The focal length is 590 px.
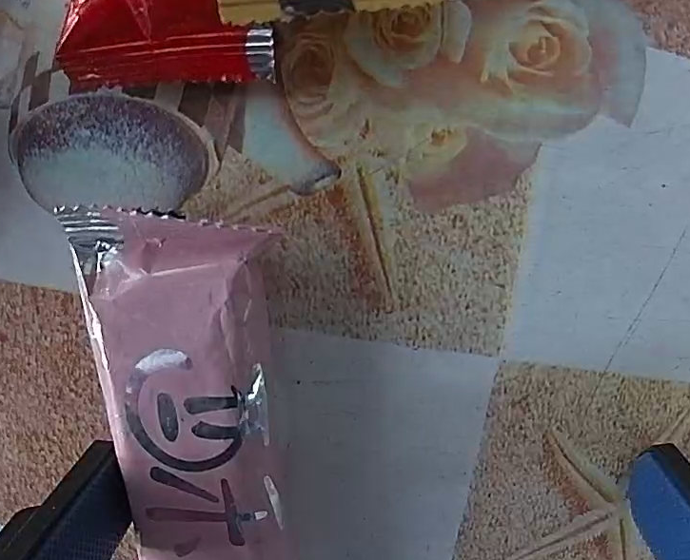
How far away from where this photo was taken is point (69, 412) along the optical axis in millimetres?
112

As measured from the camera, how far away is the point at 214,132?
10.2 cm

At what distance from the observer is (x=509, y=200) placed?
101 millimetres

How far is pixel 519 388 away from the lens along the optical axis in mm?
105

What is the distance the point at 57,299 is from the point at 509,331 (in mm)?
88

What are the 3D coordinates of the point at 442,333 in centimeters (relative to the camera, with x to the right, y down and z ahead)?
(1.7, 1.0, 10.4)

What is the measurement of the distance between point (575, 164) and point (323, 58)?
0.161ft

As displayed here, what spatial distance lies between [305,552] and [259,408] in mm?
39

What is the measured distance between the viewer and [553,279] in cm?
10.2

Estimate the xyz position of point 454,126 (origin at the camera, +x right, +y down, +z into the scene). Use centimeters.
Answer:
(1.9, -2.7, 10.0)

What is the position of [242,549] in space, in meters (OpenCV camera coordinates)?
(-0.019, 0.048, 0.097)

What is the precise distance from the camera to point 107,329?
0.095 meters

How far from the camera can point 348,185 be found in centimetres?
10.2

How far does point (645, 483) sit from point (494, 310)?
0.152ft

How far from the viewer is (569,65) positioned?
0.316ft

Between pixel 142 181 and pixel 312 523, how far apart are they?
0.074 meters

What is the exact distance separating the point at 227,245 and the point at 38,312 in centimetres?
4.8

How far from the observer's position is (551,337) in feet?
0.339
